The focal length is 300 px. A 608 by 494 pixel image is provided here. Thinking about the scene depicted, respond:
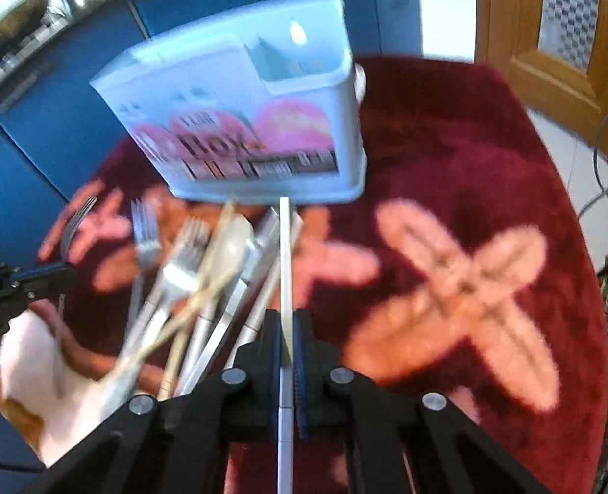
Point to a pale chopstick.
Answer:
[285,274]

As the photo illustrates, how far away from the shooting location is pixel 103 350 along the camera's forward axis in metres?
0.193

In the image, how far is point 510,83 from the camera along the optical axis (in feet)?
3.353

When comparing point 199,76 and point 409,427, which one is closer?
point 409,427

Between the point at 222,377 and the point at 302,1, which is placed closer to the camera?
the point at 222,377

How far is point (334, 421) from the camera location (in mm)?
69

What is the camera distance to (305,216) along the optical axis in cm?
23.4

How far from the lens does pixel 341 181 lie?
0.223 meters

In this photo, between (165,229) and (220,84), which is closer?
(220,84)

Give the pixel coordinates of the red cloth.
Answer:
(454,176)

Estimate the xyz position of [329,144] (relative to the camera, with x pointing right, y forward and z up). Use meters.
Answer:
(0.018, 0.192, 0.068)

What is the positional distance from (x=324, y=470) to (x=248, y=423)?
0.332 ft

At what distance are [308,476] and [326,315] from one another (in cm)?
9.8

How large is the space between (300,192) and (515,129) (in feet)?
0.803

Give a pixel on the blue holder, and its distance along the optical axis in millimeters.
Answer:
(254, 107), 170 millimeters

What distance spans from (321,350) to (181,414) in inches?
1.96

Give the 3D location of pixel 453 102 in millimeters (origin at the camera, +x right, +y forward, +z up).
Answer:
(171, 280, 160)

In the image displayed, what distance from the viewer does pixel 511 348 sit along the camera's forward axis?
14.1 cm

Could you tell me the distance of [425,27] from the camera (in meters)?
1.136

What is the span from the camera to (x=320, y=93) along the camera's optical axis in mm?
158
